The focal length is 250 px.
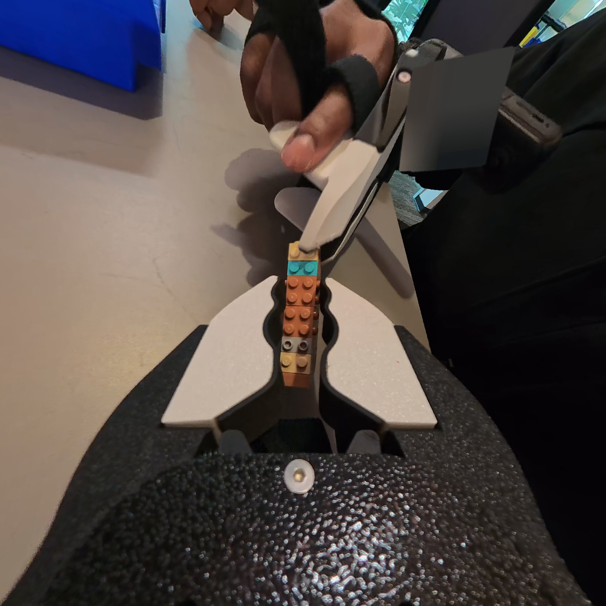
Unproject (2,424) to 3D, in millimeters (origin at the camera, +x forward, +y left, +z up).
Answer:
(100, 118, -48)

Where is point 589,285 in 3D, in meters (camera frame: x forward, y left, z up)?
(0.166, -0.187, 0.011)

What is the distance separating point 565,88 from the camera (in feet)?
0.71

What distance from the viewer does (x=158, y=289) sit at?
0.492 feet

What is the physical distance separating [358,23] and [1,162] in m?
0.21

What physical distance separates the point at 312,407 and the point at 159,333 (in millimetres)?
101

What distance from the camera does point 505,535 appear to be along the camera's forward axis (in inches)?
1.66

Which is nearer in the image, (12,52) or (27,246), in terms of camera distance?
(27,246)

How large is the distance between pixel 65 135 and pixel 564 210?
34.9 centimetres

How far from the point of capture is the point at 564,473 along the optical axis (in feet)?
0.53

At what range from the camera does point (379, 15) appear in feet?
0.49

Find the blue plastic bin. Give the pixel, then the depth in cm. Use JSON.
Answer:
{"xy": [82, 36], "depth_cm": 17.1}

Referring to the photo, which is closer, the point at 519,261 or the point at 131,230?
the point at 131,230

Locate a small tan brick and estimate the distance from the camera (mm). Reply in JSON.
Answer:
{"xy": [295, 254], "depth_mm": 135}

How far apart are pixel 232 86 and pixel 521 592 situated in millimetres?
385

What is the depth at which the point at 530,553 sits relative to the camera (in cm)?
4.3

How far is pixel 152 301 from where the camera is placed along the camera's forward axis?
146 mm

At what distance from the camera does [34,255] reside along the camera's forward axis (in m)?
0.13

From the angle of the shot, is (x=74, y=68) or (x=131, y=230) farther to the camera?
(x=74, y=68)

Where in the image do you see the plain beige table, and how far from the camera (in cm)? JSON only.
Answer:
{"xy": [98, 262], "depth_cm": 14.2}
